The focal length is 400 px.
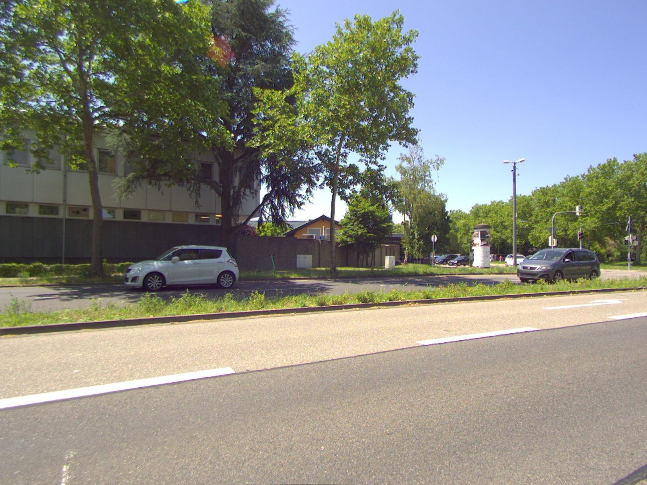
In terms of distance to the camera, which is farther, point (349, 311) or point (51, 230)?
point (51, 230)

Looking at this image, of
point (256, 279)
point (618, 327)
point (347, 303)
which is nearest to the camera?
point (618, 327)

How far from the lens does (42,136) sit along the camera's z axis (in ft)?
52.6

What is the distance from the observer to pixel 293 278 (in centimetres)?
1786

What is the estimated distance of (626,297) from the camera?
12564 mm

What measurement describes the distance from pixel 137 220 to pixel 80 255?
383 cm

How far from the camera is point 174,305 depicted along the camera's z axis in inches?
336

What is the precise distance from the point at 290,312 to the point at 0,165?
21.9 metres

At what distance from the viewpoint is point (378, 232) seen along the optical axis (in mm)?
36745

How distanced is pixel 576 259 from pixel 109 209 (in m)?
29.0

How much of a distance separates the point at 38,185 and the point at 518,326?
82.6 ft

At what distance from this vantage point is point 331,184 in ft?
67.3

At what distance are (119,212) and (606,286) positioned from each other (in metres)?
25.9

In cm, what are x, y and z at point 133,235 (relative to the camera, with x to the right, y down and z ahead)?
(-1225, -44, 2524)

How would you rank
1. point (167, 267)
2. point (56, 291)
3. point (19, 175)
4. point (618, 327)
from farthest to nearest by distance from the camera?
point (19, 175), point (167, 267), point (56, 291), point (618, 327)

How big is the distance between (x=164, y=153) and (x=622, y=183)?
65.2 metres

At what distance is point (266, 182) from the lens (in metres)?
25.2

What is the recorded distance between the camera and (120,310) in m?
7.79

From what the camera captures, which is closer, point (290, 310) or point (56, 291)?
point (290, 310)

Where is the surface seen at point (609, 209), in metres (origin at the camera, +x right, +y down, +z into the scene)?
(42.71, -4.76, 61.15)

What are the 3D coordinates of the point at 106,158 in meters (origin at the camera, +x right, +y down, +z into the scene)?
(-13.58, -5.02, 24.43)

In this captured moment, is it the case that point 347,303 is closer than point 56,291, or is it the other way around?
point 347,303

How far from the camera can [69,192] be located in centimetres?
2300
